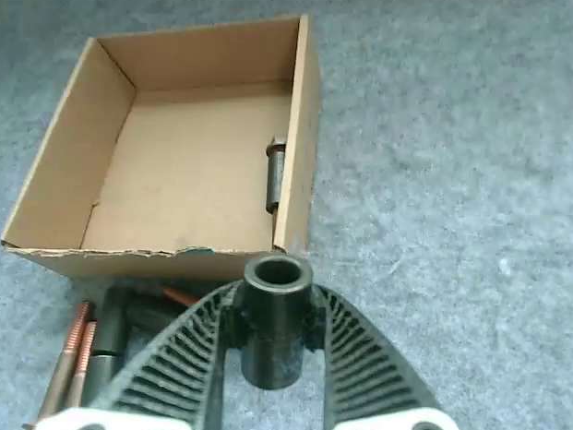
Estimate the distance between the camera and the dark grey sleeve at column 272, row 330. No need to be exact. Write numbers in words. Four inches
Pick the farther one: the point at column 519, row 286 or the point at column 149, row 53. The point at column 149, row 53
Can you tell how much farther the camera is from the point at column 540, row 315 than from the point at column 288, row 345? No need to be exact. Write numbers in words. Three inches
